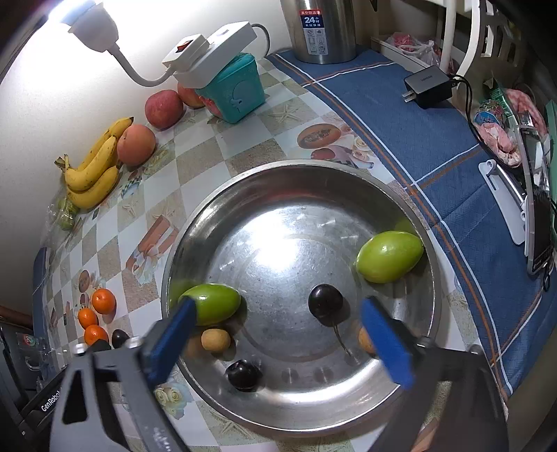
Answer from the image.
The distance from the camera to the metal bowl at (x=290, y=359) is 0.162m.
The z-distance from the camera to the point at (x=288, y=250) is 0.193m.
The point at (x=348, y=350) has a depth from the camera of 0.153m.
